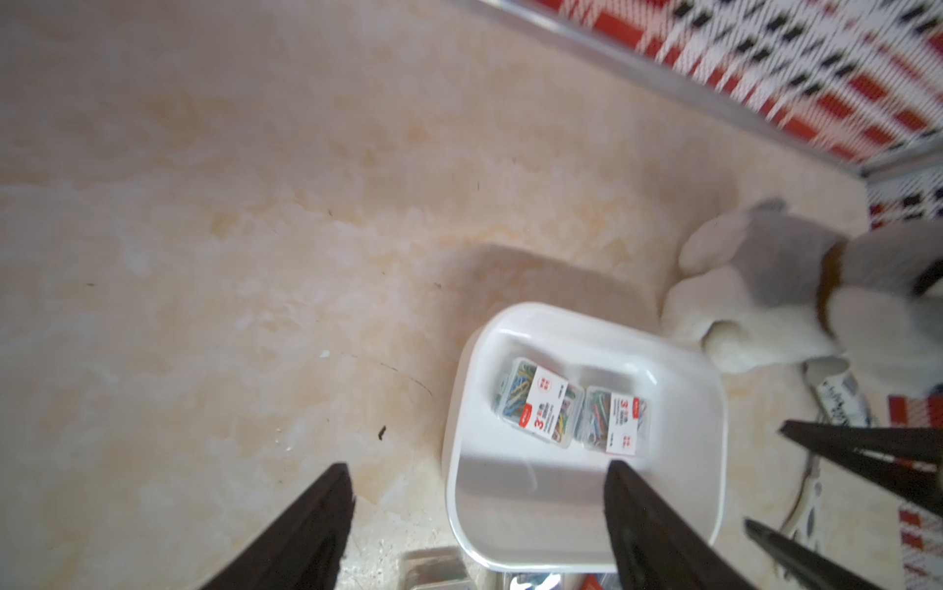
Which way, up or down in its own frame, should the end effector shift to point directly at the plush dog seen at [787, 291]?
Down.
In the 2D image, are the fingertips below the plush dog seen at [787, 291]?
Yes.
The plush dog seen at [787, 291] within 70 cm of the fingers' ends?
Yes.
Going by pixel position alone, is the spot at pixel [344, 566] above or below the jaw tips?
Below.
